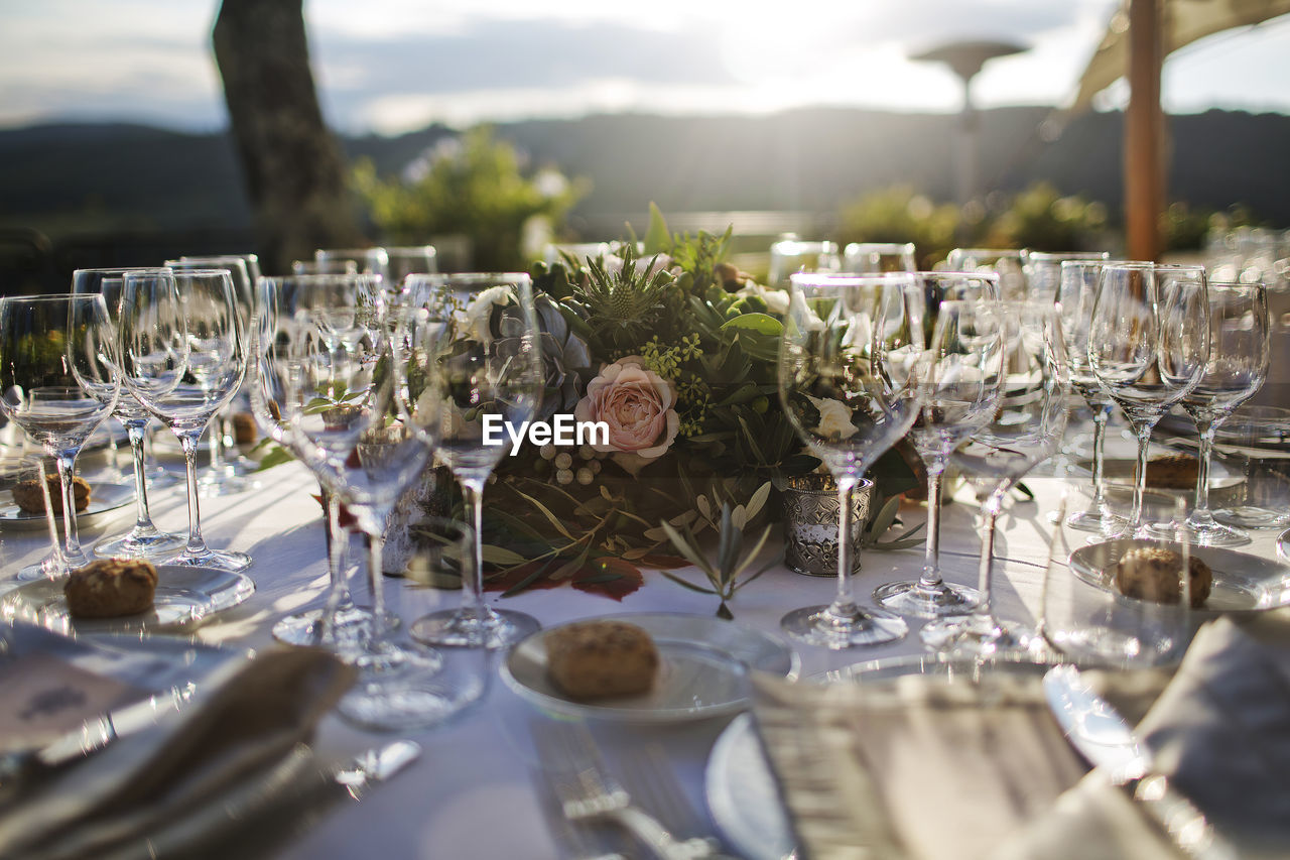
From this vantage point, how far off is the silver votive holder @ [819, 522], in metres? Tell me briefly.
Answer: The range from the camera to the silver votive holder @ [819, 522] is 0.891 metres.
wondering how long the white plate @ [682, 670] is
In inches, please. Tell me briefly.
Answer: The true length of the white plate @ [682, 670], not its pixel size, is 6.1 inches.
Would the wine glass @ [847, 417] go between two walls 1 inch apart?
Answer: no
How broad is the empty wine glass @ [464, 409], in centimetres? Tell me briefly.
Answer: The physical width of the empty wine glass @ [464, 409] comes out to 7.4 centimetres.
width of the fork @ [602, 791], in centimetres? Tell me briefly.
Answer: The fork @ [602, 791] has a width of 2.6 centimetres.
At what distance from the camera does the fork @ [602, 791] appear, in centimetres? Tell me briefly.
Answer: The range from the camera to the fork @ [602, 791] is 56.5 centimetres.
